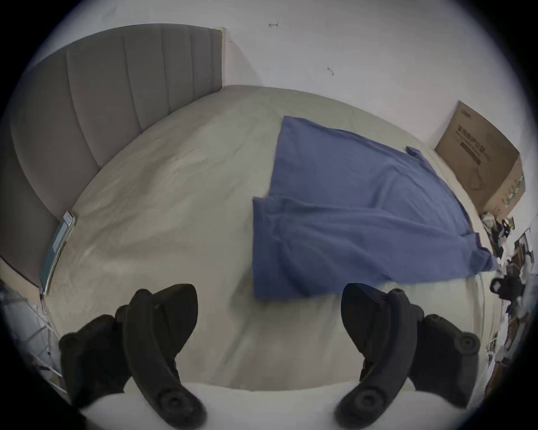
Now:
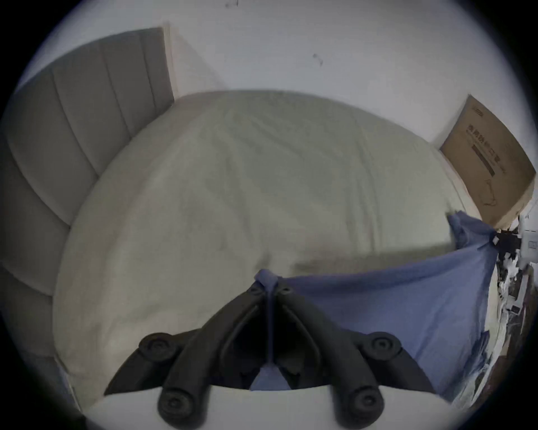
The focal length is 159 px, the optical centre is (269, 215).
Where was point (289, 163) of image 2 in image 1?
[308, 117]
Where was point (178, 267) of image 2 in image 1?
[251, 134]
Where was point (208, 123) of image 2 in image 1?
[256, 98]
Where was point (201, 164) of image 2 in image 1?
[258, 110]
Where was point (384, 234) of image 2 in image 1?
[363, 148]
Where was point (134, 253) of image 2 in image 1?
[219, 131]
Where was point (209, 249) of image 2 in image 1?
[269, 131]
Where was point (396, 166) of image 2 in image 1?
[378, 134]
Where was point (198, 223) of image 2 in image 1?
[262, 125]
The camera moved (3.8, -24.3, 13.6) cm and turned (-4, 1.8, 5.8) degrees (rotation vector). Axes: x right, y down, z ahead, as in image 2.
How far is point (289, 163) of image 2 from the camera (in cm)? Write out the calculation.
Match in image 1: (308, 117)
Lens distortion: too large to triangulate
Estimated depth ≈ 25.1 cm
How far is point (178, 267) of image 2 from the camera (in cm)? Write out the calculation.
Match in image 1: (251, 134)
Lens distortion: too large to triangulate
Estimated depth ≈ 15.5 cm
